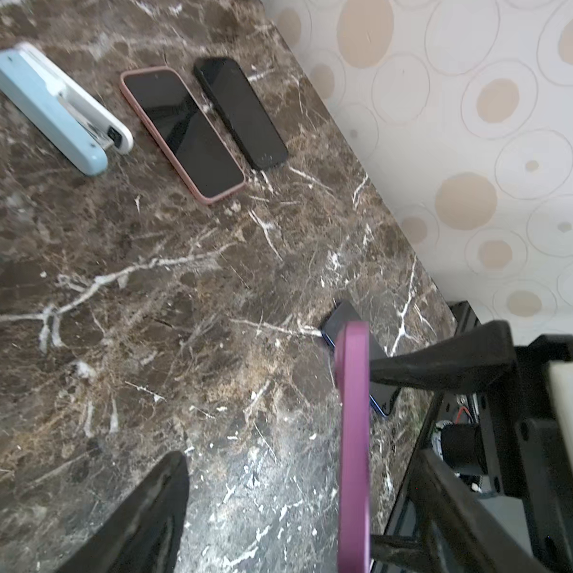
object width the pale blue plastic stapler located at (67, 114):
4.8 centimetres
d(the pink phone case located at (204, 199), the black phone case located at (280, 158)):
14.4 centimetres
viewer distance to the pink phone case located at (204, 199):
35.6 centimetres
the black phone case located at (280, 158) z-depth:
44.8 centimetres
